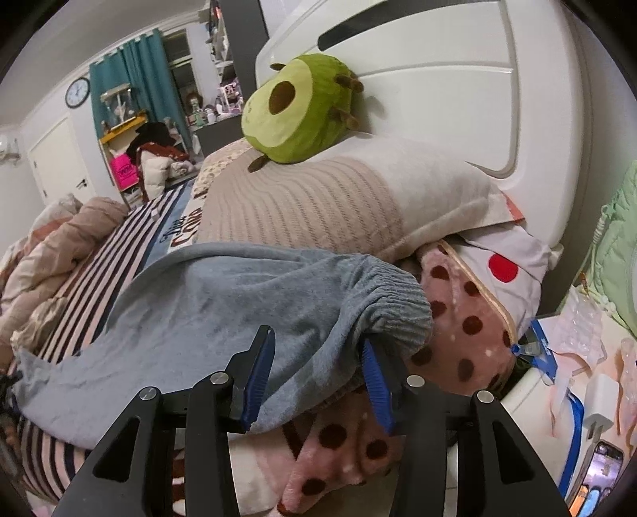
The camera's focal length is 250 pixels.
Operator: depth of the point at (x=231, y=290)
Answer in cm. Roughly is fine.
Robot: 17 centimetres.
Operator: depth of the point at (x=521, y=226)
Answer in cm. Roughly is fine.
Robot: 22 centimetres.
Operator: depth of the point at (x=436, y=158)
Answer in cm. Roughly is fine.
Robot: 24 centimetres.
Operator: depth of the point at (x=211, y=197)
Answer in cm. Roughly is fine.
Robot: 53 centimetres.
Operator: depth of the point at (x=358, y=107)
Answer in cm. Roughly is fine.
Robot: 45 centimetres.
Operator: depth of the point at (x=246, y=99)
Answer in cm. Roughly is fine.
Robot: 120 centimetres.
